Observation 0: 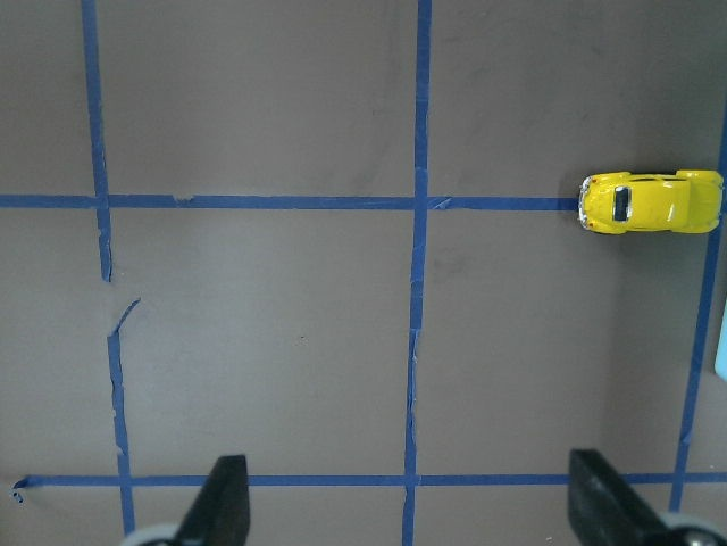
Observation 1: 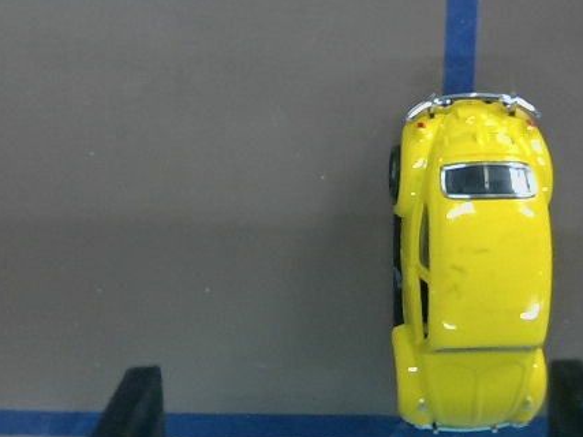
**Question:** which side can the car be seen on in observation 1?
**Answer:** Right

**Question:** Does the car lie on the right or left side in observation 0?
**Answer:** Right

